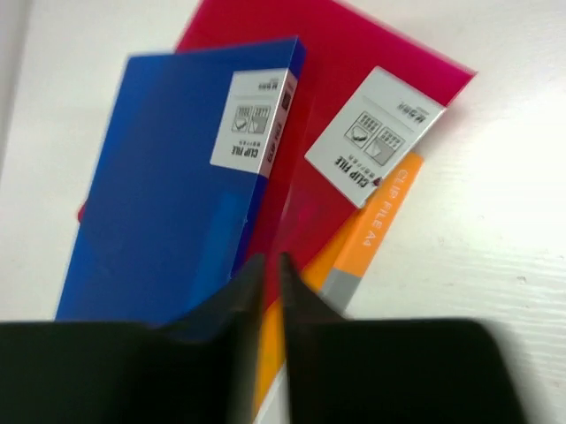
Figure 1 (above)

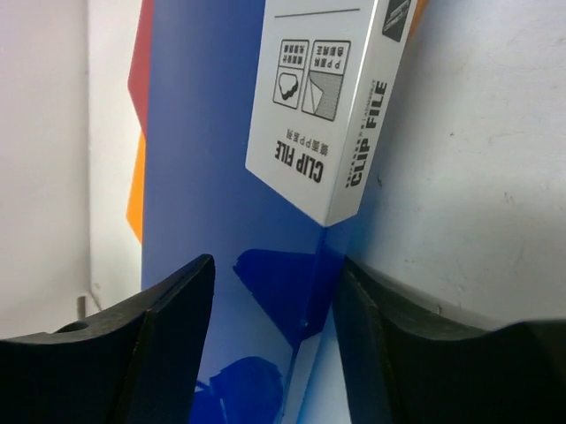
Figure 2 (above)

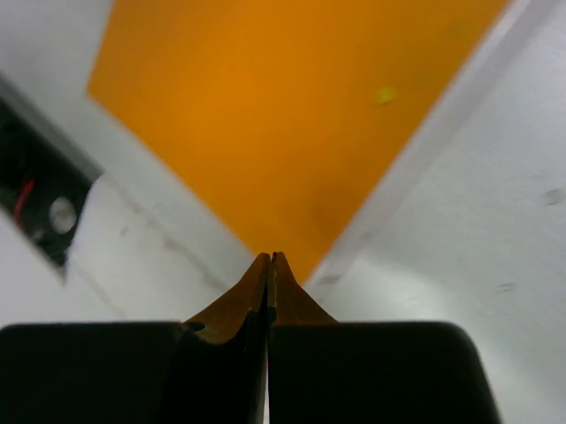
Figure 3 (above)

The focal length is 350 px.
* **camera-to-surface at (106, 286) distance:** 11.3 inches
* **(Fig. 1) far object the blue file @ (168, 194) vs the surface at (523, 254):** the blue file @ (168, 194)
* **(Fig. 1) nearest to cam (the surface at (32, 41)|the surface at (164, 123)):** the surface at (164, 123)
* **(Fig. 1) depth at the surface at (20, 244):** 16.8 inches
